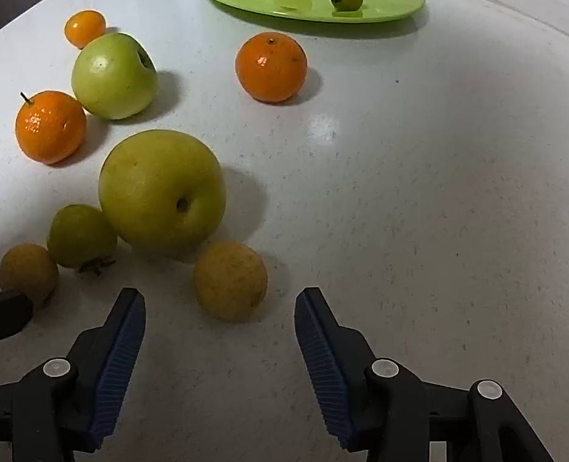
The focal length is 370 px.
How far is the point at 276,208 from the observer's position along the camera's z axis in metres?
0.172

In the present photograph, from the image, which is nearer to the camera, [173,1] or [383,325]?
[383,325]

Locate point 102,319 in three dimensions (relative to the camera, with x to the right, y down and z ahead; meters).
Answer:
(-0.072, 0.037, 0.137)

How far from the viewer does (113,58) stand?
6.48 inches

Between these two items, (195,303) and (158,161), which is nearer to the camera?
(158,161)

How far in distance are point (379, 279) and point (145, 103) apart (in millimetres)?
152

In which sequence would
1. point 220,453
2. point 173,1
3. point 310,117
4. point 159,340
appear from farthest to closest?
point 173,1 → point 310,117 → point 159,340 → point 220,453

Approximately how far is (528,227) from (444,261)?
6.4 centimetres

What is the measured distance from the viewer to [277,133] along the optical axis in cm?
19.8

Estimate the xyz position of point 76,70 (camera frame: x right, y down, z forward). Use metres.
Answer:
(-0.113, -0.088, 0.170)

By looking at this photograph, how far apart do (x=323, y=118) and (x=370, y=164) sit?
0.041 metres

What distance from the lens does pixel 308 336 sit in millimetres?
109

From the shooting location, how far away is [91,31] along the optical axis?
0.235 m

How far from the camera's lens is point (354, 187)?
181mm

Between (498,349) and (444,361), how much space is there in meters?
0.029

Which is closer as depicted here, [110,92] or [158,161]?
[158,161]

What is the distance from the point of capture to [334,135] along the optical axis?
0.659ft

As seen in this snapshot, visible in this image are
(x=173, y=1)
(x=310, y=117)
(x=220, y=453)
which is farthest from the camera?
(x=173, y=1)

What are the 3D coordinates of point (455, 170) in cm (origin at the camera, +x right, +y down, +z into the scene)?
(9.7, -3.1, 19.3)

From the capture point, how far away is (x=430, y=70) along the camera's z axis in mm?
246

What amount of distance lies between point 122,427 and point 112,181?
92mm

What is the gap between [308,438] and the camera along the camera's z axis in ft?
0.393

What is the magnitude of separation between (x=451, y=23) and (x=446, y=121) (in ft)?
0.547
